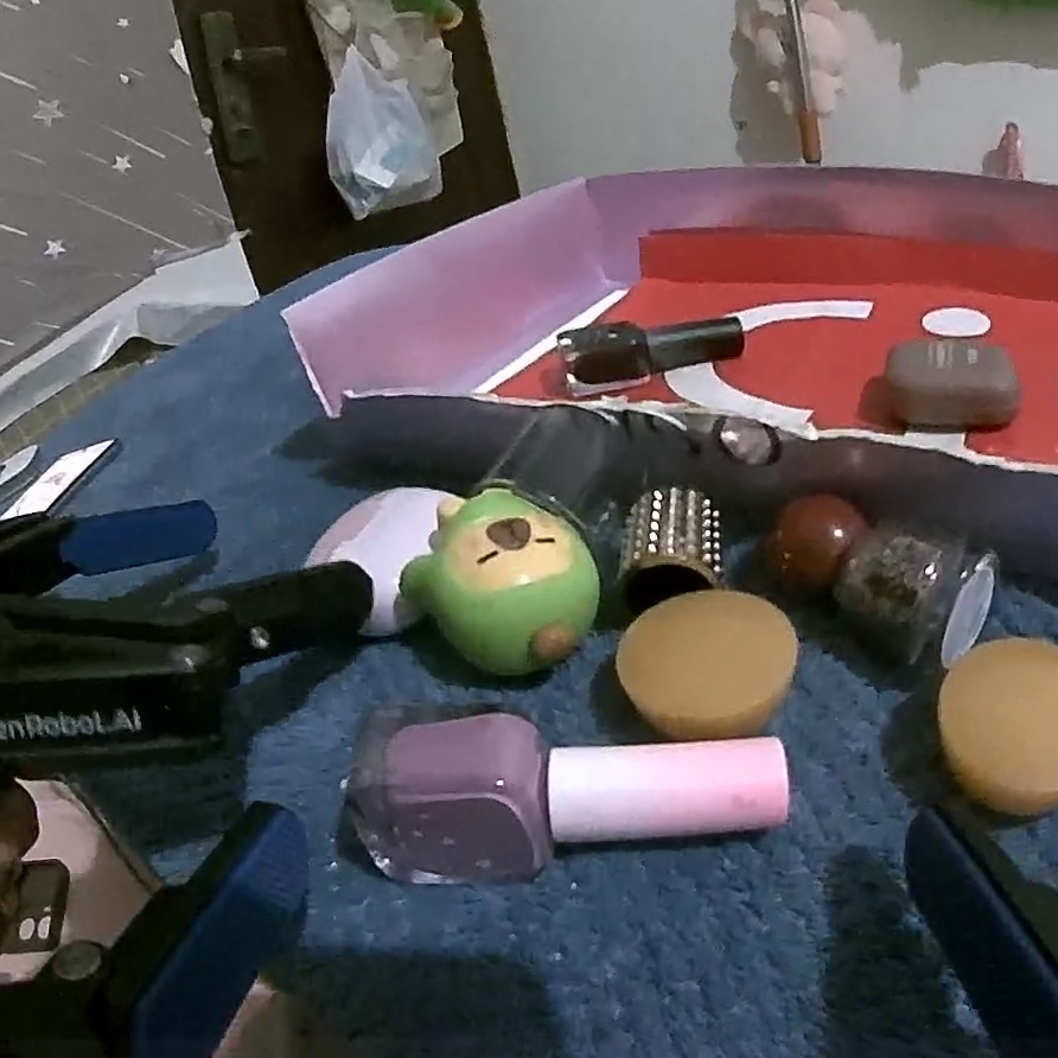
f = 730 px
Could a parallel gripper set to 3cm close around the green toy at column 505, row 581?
no
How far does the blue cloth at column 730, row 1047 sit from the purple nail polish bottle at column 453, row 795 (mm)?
Around 62mm.
